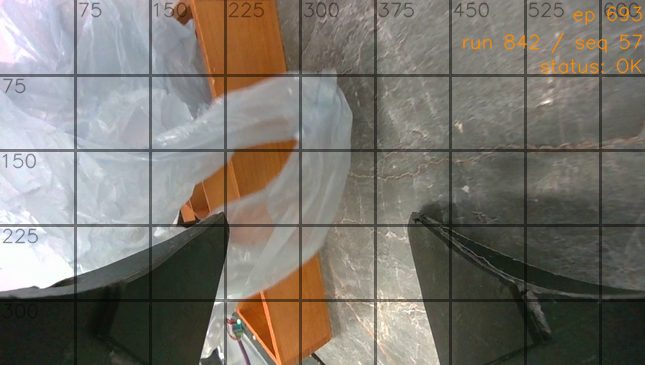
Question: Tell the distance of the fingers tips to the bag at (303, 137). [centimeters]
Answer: 4.0 centimetres

